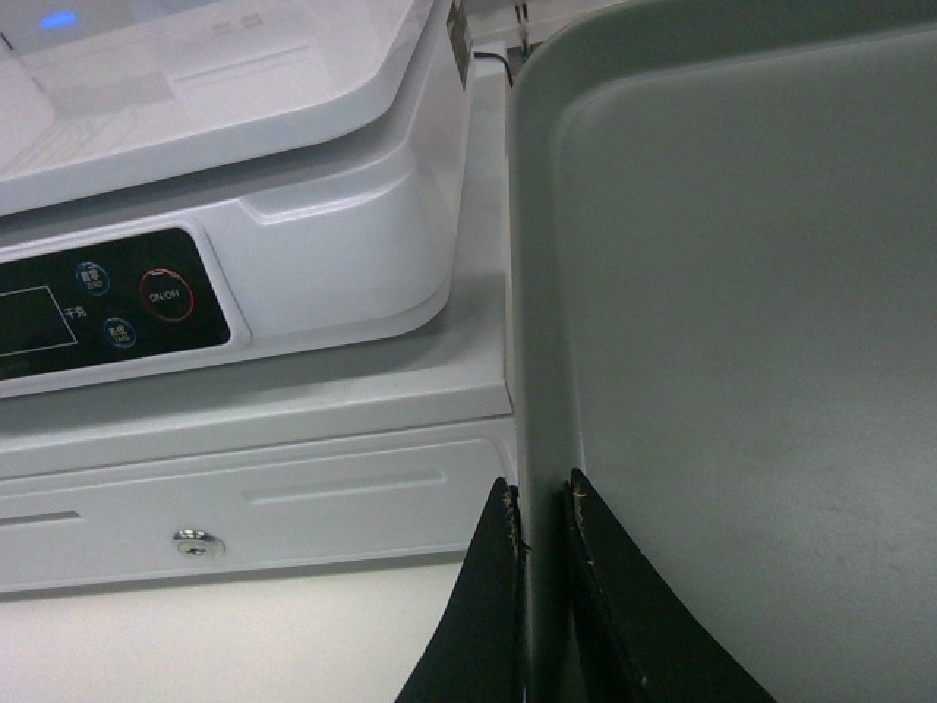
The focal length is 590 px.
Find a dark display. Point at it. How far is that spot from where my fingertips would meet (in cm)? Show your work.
Where the fingertips would meet: at (524, 491), depth ≈ 10.0 cm
Dark display: at (128, 299), depth ≈ 18.8 cm
Forward = object depth - fingertip depth = 18.8 - 10.0 = 8.8 cm
Right of the fingertips ≈ -11.9 cm
Down from the fingertips ≈ -4.1 cm
Straight-line distance = √(forward² + right² + down²) = √(8.8² + (-11.9)² + (-4.1)²) = 15.4 cm
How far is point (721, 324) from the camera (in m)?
0.12
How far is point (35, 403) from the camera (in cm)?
23.8
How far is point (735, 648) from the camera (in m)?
0.09
